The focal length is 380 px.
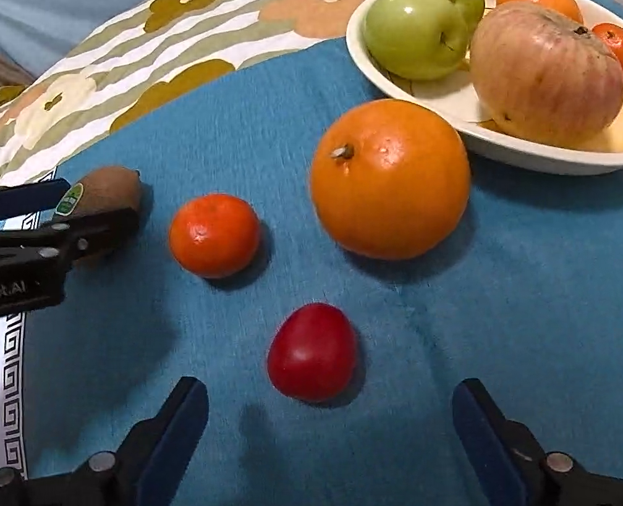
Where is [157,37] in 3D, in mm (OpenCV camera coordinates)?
(-380, -536, 767)

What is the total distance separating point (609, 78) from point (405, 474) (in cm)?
17.6

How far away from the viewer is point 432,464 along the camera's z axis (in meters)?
0.115

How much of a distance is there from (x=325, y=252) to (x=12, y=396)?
0.223 m

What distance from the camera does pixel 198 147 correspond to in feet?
0.744

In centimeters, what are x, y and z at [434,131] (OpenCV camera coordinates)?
(4.2, -4.3, 12.3)

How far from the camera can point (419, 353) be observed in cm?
13.6

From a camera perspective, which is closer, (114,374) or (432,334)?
(432,334)

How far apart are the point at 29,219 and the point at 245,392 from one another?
0.802 ft

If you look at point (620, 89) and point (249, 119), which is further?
point (249, 119)

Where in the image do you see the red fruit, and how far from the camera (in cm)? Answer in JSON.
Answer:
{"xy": [312, 352], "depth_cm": 12.4}

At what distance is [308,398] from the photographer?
0.127m

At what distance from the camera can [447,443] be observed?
0.117 m

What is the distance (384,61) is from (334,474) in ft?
0.624

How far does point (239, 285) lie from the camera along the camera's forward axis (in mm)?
170

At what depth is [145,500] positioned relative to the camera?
60 mm

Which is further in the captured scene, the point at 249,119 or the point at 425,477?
the point at 249,119

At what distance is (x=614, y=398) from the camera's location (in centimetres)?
10.4
